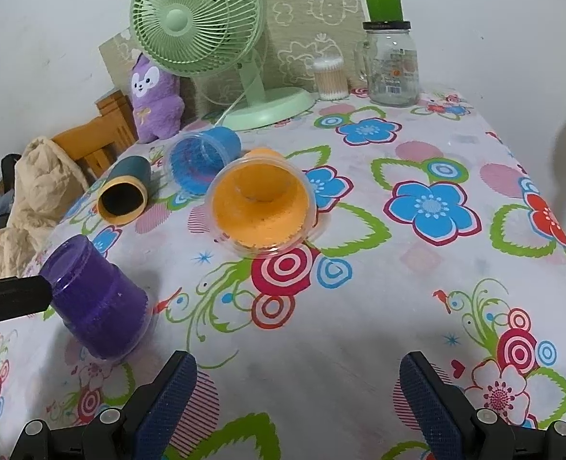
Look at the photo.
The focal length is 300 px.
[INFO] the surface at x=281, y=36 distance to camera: 494 mm.
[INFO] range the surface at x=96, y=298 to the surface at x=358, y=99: 475 mm.
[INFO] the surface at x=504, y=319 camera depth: 134 mm.
